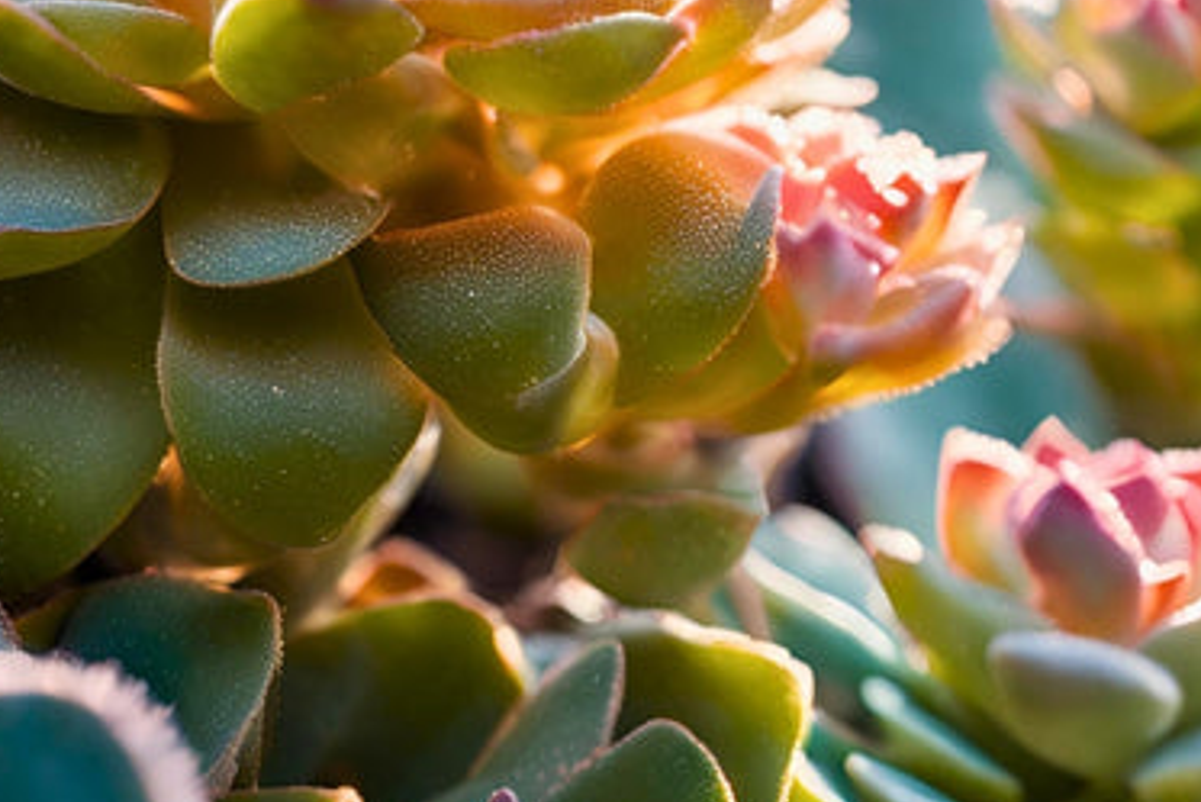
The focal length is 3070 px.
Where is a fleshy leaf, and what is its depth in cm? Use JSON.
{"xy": [284, 404], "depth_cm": 25.3}
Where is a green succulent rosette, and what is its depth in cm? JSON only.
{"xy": [1196, 152], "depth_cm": 34.6}
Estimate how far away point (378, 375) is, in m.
0.258
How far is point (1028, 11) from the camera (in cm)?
35.8
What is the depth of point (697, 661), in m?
0.278
